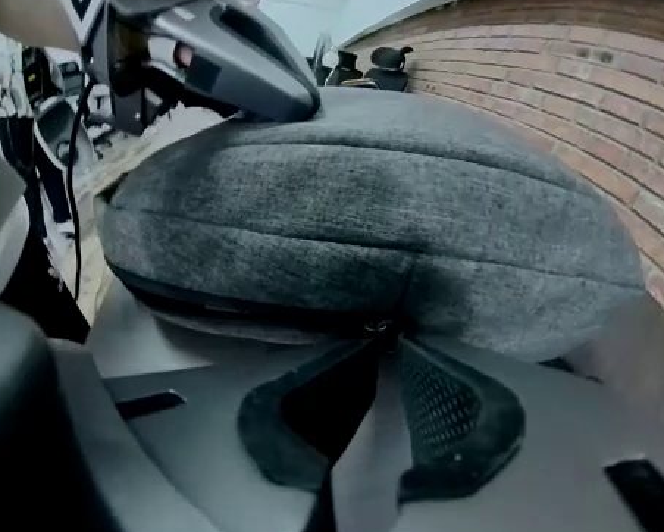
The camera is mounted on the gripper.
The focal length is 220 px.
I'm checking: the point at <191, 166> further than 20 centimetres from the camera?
No.
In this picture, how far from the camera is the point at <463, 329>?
That's 9.8 centimetres.
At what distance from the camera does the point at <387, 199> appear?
7.5 centimetres or so.
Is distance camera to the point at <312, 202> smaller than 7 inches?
Yes.
